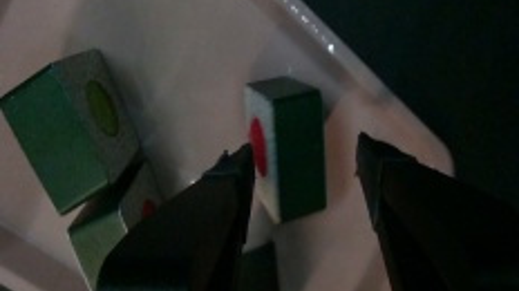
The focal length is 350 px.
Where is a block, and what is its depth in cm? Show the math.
Pixel: (70, 121)
Endpoints: (28, 155), (122, 103)
Apparent span = sqrt((122 - 28)^2 + (155 - 103)^2) = 107 px
True span ≈ 3.8 cm
Depth = focal length * true span / apparent span = 350 * 3.8 / 107 = 12.4 cm
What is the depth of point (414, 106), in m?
0.174
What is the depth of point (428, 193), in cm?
9.3
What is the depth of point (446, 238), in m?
0.079
